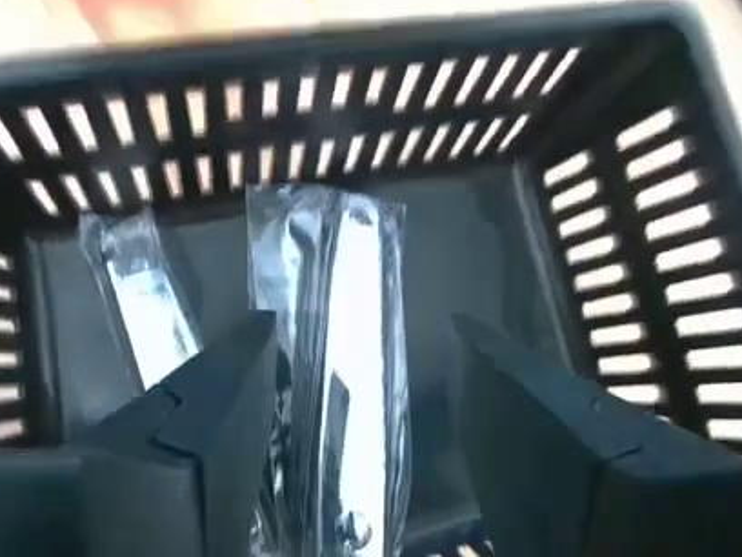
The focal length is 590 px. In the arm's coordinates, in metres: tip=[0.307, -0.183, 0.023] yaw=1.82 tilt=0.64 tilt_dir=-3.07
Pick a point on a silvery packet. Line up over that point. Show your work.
Silvery packet: at (330, 286)
Spot straight below the gripper: (354, 342)
Error right in the image: about -0.005 m
Error up in the image: about 0.012 m
Image right, in the arm's axes = (cos(yaw), sin(yaw)) = (cos(1.82), sin(1.82)) = (-0.247, 0.969)
Image up, in the arm's axes = (-sin(yaw), cos(yaw)) = (-0.969, -0.247)
Move = error right * image right + error up * image up = -0.005 * (-0.247, 0.969) + 0.012 * (-0.969, -0.247) = (-0.010, -0.008) m
Target = tip + move = (0.307, -0.183) + (-0.010, -0.008) = (0.297, -0.191) m
Distance to move = sqrt((-0.010)^2 + (-0.008)^2) = 0.013 m
Already lined up (within 0.02 m)? 0.013 < 0.02, so yes
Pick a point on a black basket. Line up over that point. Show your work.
Black basket: at (286, 104)
Spot straight below the gripper: (354, 342)
Error right in the image: about -0.017 m
Error up in the image: about 0.042 m
Image right, in the arm's axes = (cos(yaw), sin(yaw)) = (cos(1.82), sin(1.82)) = (-0.247, 0.969)
Image up, in the arm's axes = (-sin(yaw), cos(yaw)) = (-0.969, -0.247)
Move = error right * image right + error up * image up = -0.017 * (-0.247, 0.969) + 0.042 * (-0.969, -0.247) = (-0.036, -0.027) m
Target = tip + move = (0.307, -0.183) + (-0.036, -0.027) = (0.271, -0.210) m
Distance to move = sqrt((-0.036)^2 + (-0.027)^2) = 0.045 m
Already lined up (within 0.02 m)? 0.045 >= 0.02, so no
